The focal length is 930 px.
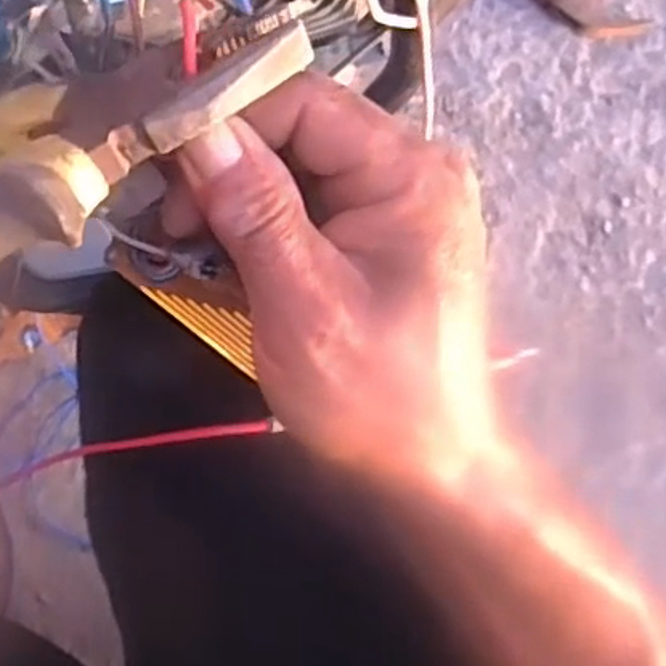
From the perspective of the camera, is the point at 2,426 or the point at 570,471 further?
the point at 570,471

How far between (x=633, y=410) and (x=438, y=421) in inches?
27.65

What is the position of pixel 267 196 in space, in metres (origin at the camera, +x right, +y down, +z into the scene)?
(-0.017, -0.035, 0.236)

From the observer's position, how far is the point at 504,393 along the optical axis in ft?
2.890

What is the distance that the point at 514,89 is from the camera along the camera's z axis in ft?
2.867

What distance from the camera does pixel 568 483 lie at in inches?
35.54

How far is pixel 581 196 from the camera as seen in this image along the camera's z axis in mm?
892

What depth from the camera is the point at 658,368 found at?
36.00 inches

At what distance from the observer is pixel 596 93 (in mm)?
895

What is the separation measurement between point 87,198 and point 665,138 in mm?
796

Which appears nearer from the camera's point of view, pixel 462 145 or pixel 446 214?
pixel 446 214

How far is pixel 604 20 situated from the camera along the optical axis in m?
0.884

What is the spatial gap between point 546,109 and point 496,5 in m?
0.107

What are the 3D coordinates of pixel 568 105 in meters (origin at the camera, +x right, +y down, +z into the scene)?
(0.219, -0.215, 0.892)

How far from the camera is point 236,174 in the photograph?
0.236 metres

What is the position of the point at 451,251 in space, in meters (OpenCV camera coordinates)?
(0.030, -0.021, 0.243)

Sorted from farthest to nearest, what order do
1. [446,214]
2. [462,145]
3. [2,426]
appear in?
[462,145] → [2,426] → [446,214]

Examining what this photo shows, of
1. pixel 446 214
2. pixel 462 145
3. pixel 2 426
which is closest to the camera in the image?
pixel 446 214

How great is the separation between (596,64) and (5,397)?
61.8 centimetres

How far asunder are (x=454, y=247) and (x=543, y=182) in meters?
0.668

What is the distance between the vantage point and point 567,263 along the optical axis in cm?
88.0

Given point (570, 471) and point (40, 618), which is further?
point (570, 471)

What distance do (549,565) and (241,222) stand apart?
0.441ft
